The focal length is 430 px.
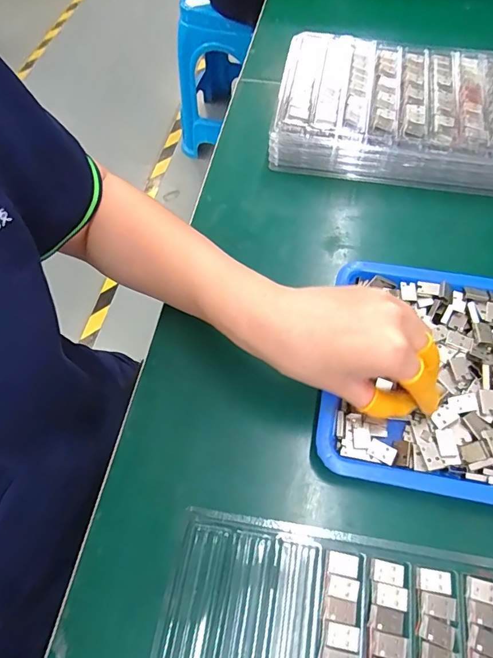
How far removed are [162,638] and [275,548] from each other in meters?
0.09

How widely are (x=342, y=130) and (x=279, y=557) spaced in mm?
377

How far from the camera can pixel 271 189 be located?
442 millimetres

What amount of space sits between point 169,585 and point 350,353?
18.8 cm

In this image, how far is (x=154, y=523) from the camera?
0.30 metres

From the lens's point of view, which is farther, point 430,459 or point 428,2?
point 428,2

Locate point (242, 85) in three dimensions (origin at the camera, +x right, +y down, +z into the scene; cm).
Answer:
(-0.4, -30.3, 53.0)

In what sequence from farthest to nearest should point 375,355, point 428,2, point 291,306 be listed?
1. point 428,2
2. point 291,306
3. point 375,355

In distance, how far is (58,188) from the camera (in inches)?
11.41

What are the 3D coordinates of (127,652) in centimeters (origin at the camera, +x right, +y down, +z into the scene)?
(-7.1, 19.5, 26.5)

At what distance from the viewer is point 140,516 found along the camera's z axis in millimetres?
298

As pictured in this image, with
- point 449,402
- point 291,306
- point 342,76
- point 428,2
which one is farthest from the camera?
point 428,2

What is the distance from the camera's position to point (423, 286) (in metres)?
0.35

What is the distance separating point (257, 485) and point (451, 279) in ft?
0.74

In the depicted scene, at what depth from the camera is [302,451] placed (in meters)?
0.32

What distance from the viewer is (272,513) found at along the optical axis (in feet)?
0.95

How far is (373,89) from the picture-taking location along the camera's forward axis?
1.442ft

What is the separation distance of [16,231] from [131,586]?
0.23m

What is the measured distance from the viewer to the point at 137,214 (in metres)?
0.34

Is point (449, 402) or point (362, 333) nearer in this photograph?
point (362, 333)

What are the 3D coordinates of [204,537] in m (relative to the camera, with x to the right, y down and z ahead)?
(-0.027, 0.136, 0.285)

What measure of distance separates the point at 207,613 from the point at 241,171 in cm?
39.5

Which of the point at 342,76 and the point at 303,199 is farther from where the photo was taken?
the point at 342,76
